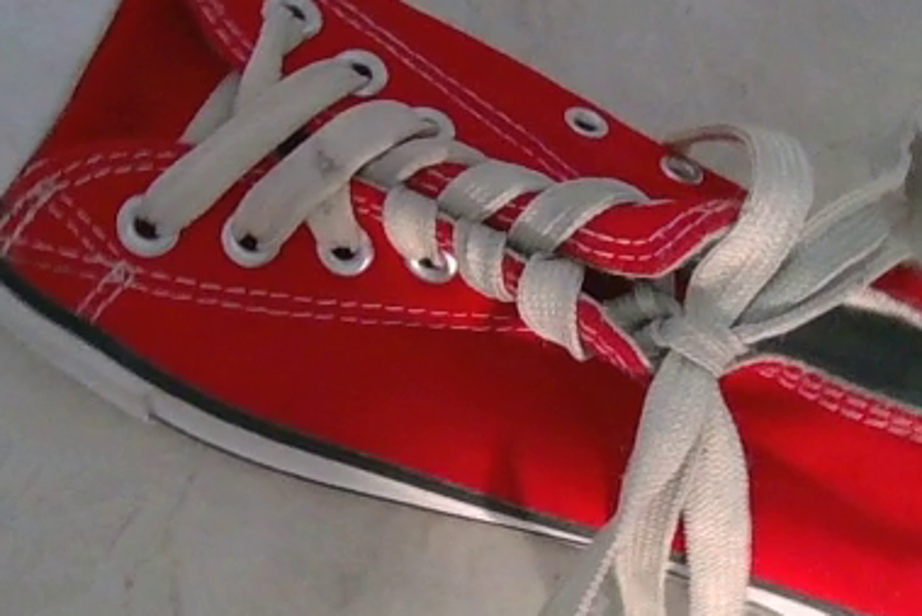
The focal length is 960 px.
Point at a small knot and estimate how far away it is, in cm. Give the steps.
Pixel: (706, 344)
Edge pixels: (666, 319), (735, 360)
Size in pixels = sqrt((735 - 666)^2 + (360 - 319)^2) = 80 px
Real size ≈ 1.2 cm
Depth = focal length * real size / size in pixels = 960 * 1.2 / 80 = 14.4 cm
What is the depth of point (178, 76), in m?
0.161
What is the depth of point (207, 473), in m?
0.186
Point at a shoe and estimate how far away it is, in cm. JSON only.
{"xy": [285, 213], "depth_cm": 15.8}
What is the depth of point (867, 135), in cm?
22.5
